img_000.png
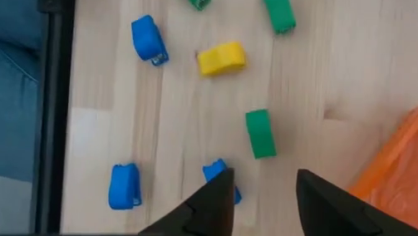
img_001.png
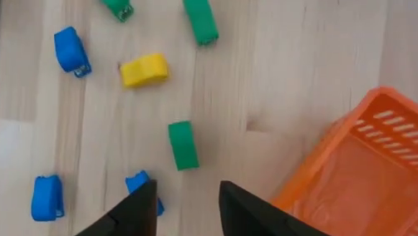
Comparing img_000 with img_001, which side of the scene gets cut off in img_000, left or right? right
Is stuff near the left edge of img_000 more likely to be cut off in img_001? yes
